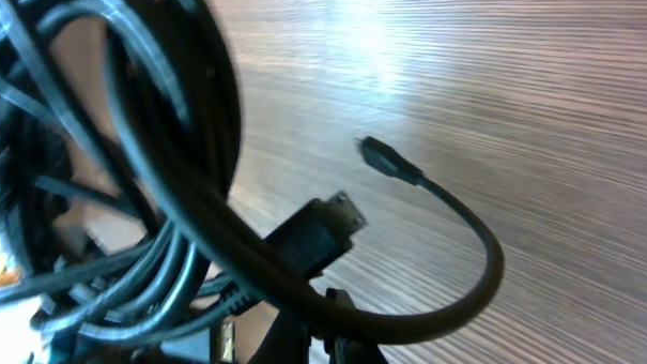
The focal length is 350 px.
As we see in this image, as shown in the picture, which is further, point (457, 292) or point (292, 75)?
point (292, 75)

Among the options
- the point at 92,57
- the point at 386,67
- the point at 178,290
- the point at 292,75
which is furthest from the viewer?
the point at 92,57

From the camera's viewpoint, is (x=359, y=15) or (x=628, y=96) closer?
(x=628, y=96)

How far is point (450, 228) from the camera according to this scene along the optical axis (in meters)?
0.25

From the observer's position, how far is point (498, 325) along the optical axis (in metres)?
0.23

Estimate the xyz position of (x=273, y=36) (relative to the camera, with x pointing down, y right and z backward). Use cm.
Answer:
(-14.6, -5.1, -34.7)

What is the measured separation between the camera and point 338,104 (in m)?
0.30

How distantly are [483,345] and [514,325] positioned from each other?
27mm

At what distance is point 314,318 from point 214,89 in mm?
60

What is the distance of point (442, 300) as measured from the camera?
0.838 feet

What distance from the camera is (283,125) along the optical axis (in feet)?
1.14

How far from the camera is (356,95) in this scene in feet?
0.95

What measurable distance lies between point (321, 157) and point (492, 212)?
0.15 meters

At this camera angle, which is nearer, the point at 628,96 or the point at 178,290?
the point at 178,290

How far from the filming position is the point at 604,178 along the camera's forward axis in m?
0.19

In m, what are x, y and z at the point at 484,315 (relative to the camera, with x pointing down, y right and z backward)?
(0.091, 0.110, -0.236)

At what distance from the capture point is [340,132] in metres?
0.30

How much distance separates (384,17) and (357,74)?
4.7 centimetres

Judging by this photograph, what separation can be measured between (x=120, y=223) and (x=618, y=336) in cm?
72.6

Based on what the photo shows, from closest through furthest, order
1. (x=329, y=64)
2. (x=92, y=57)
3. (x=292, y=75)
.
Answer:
(x=329, y=64)
(x=292, y=75)
(x=92, y=57)

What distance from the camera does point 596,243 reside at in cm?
19.4

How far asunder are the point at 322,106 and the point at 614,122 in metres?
0.21

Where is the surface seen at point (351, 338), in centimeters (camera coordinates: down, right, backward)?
(2.9, 0.5, -6.5)
